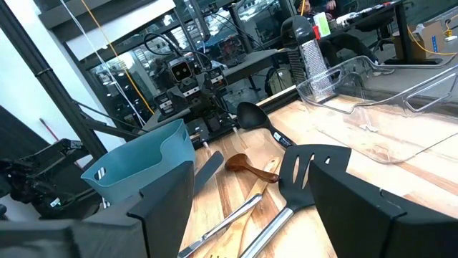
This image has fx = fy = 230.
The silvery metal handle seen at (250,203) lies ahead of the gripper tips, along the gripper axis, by 21.5 cm.
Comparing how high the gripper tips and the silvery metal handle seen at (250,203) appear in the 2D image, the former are higher.
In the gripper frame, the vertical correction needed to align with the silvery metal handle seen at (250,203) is 19.0 cm down.
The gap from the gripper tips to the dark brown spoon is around 41.0 cm.
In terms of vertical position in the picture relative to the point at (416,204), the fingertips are further up.
